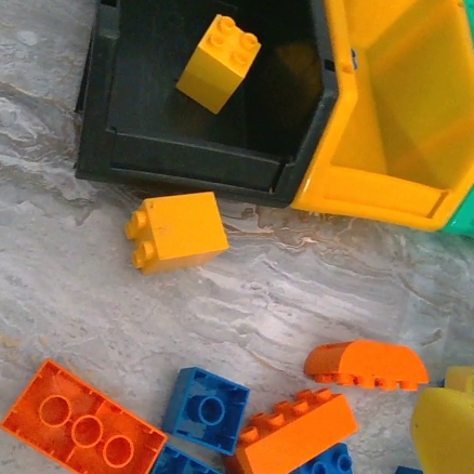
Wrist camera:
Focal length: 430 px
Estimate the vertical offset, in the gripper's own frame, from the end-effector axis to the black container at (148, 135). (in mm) The gripper should go 35mm up.
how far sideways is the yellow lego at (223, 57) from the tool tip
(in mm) Maybe 13mm to the right.
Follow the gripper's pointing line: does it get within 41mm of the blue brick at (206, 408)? no
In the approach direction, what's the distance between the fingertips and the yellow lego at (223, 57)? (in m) Approx. 0.196m.
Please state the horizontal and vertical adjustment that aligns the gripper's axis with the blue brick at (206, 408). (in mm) It's 4mm to the right and 87mm down.
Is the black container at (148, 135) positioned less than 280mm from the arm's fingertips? yes
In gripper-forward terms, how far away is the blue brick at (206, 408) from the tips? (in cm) About 8.6cm.
